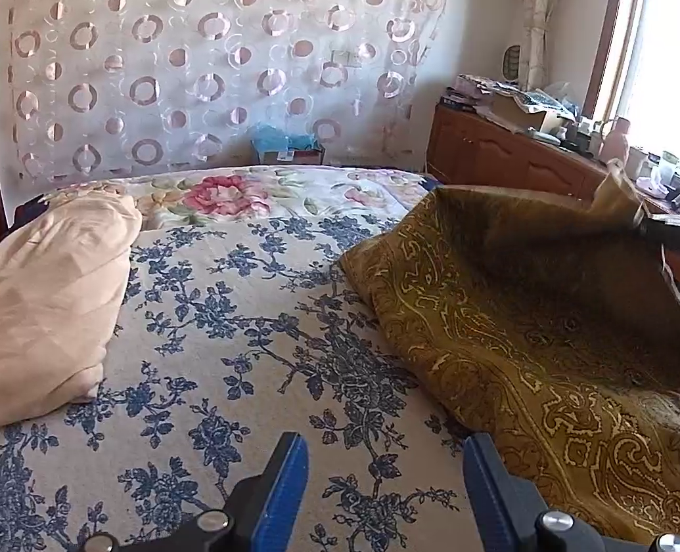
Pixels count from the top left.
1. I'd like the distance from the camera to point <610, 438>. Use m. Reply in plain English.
Point <610, 438> appears at a camera distance of 0.16 meters.
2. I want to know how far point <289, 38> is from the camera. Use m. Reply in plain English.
Measured from the camera, point <289, 38> is 1.72 meters away.
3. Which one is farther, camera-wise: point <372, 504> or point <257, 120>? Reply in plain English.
Out of point <372, 504> and point <257, 120>, the one further from the camera is point <257, 120>.
